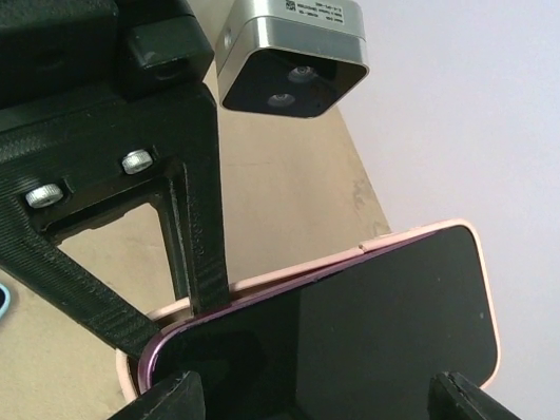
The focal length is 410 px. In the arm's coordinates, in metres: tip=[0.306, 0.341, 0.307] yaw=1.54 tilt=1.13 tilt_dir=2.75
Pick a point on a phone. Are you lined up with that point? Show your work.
Phone: pixel (315, 366)
Where the gripper would land if lowered straight down: (261, 410)
Error right in the picture ≈ 0.016 m
Error up in the picture ≈ 0.014 m
Picture right, in the arm's axes = (cos(yaw), sin(yaw)) = (cos(1.54), sin(1.54)) = (0.031, 1.000)
Picture up, in the arm's axes = (-sin(yaw), cos(yaw)) = (-1.000, 0.031)
Move = error right · picture right + error up · picture up = 0.016 · (0.031, 1.000) + 0.014 · (-1.000, 0.031) = (-0.014, 0.016) m
Goal = tip + move = (0.306, 0.341) + (-0.014, 0.016) = (0.292, 0.357) m
Distance to move = √((-0.014)² + 0.016²) = 0.021 m
Lined up (within 0.02 m)? 0.021 ≥ 0.02, so no
